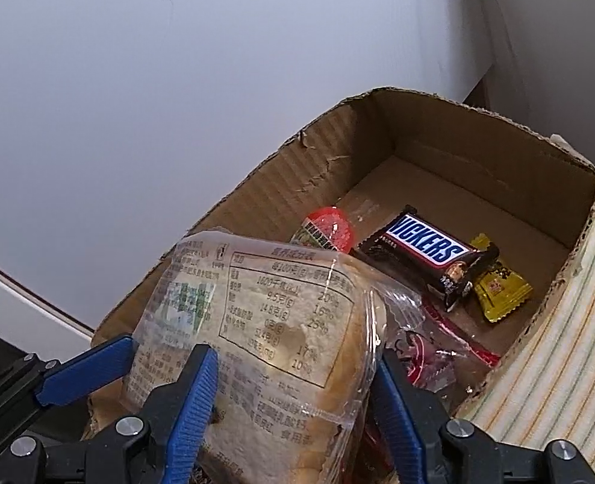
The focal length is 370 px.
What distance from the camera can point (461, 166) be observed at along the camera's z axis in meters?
0.208

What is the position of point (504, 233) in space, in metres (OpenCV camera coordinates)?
(0.116, -0.006, 0.185)

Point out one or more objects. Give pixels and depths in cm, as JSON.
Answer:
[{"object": "yellow candy", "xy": [500, 291], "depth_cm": 15.7}, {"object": "box", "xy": [468, 134], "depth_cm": 18.5}, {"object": "white wall panel", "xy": [106, 61], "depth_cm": 19.3}, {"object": "bread bag", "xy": [262, 338], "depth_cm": 10.6}, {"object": "red round pack", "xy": [326, 230], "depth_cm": 22.2}]

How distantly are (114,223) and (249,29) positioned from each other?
174 mm

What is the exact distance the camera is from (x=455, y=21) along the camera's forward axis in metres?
0.382

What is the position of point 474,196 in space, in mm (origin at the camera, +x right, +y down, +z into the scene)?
(109, -29, 209)

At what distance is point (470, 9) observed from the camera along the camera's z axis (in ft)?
1.286

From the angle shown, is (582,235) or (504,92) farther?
(504,92)

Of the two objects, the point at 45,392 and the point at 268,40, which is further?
the point at 268,40

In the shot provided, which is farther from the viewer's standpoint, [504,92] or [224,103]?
[504,92]

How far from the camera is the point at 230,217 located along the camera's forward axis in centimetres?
22.4

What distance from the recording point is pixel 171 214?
10.50 inches

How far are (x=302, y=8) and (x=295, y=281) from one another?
0.846 feet

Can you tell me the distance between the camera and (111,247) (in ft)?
0.799

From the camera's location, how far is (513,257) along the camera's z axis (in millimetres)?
175

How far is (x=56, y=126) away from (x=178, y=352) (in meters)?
0.167

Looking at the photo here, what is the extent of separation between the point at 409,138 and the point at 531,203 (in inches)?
3.78

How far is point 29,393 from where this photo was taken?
12.7 cm
